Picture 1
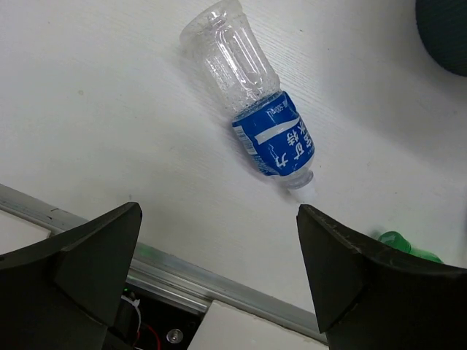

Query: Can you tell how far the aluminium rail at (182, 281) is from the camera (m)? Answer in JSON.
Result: {"result_m": 0.353}
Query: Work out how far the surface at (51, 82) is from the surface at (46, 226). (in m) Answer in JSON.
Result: {"result_m": 0.160}
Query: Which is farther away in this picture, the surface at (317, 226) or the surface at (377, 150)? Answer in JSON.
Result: {"result": "surface at (377, 150)"}
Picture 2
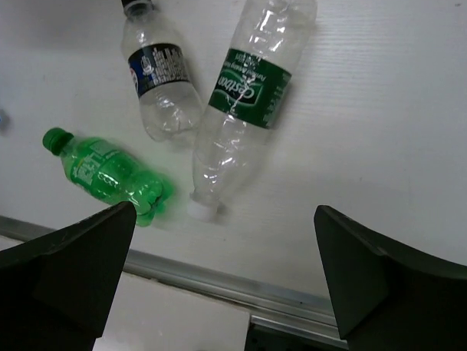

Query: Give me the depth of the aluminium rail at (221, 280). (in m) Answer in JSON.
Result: {"result_m": 0.363}
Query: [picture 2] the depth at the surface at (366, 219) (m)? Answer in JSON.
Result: {"result_m": 0.301}
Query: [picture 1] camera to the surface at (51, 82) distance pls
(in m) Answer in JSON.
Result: {"result_m": 0.297}
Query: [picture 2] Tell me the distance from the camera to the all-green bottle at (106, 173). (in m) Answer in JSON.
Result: {"result_m": 0.318}
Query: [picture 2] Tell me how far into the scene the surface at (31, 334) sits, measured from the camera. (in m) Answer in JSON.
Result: {"result_m": 0.076}
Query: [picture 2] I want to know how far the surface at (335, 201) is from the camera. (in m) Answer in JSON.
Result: {"result_m": 0.307}
